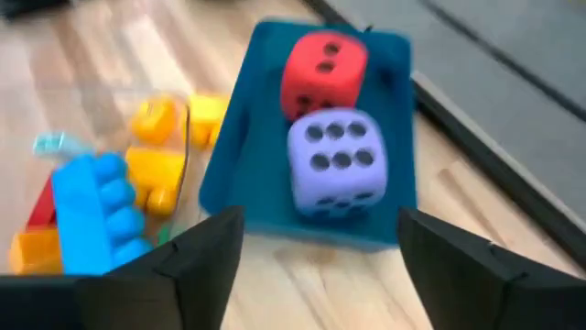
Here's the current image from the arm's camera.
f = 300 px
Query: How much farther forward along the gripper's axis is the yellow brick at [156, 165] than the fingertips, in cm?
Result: 18.8 centimetres
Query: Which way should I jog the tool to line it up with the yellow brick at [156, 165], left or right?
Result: left
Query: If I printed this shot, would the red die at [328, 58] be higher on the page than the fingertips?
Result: yep
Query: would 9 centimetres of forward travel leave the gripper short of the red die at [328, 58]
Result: yep
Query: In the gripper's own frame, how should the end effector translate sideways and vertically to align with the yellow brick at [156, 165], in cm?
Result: 15.1 centimetres to the left and 4.9 centimetres down
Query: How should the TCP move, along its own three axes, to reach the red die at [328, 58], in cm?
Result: 2.5 centimetres to the right, 5.4 centimetres up and 23.2 centimetres forward
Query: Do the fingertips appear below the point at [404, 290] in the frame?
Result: nope
